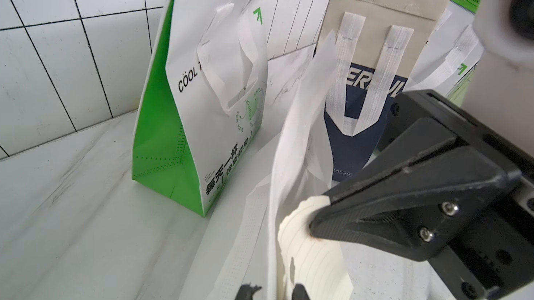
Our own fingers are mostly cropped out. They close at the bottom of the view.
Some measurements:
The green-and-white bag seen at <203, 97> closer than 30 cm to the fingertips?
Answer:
Yes.
